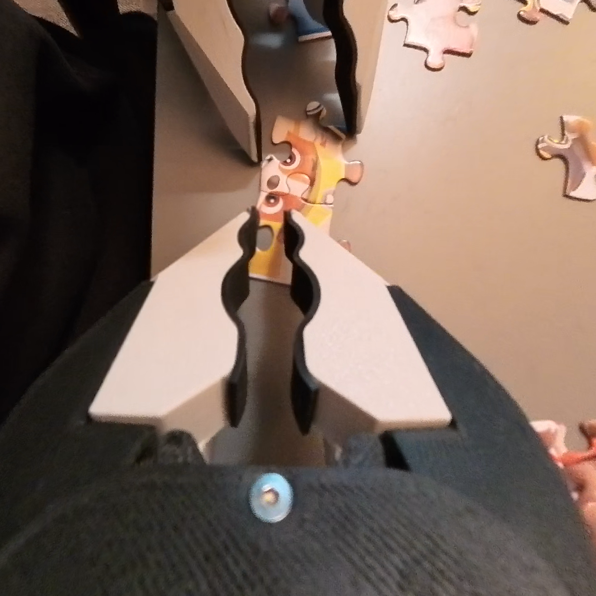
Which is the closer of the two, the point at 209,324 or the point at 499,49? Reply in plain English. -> The point at 209,324, by the look of it.
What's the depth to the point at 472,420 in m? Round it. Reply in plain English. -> Looks like 0.07 metres.
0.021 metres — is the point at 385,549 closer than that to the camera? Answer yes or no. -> No
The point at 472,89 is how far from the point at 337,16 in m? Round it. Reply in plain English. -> About 0.08 metres.
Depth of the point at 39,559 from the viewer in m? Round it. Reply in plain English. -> 0.05 metres.
